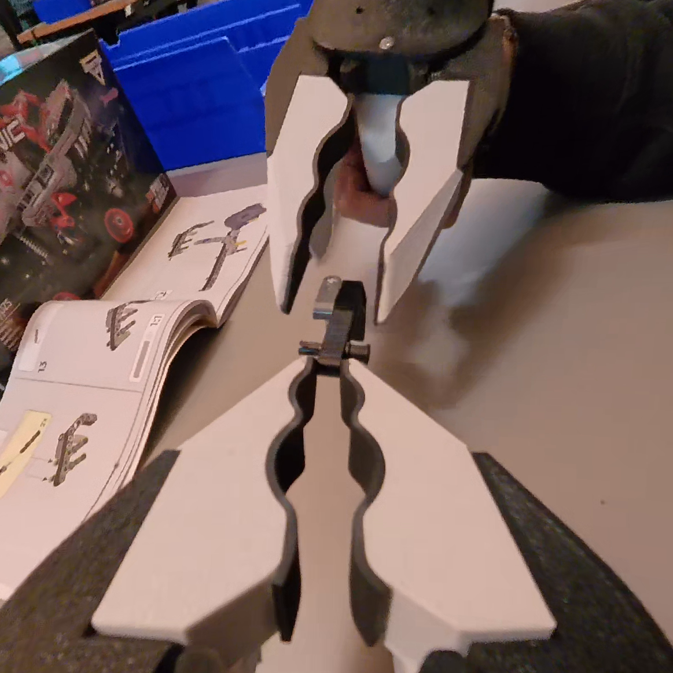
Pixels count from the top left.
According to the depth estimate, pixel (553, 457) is 19.1 centimetres from the camera.
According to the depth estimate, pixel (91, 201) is 39.8 centimetres from the camera.
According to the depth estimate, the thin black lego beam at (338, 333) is 16.1 centimetres from the camera.
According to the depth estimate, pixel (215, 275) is 36.6 centimetres from the camera.
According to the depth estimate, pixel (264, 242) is 38.5 centimetres from the camera.
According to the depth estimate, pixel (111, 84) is 43.7 centimetres from the camera.
